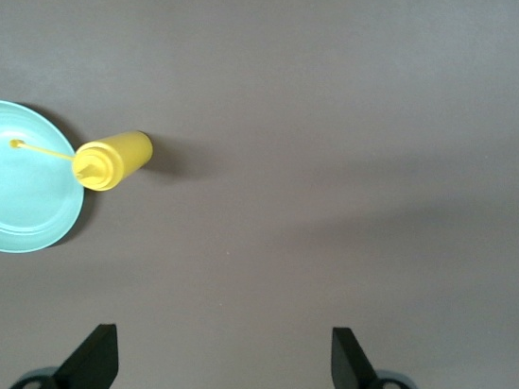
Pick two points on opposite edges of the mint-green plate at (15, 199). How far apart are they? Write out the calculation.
Actual size: about 19.5 cm
Edge pixels: (15, 104), (15, 252)
Size in pixels = 252 - 104 = 148 px
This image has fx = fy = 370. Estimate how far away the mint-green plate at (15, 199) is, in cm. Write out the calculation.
Distance = focal length * actual size / size in pixels = 370 * 19.5 / 148 = 48.8 cm
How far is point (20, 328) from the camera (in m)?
0.546
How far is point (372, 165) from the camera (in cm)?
49.4
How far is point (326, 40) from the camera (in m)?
0.451
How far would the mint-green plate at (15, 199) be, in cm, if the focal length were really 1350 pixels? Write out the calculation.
Distance = focal length * actual size / size in pixels = 1350 * 19.5 / 148 = 177.9 cm
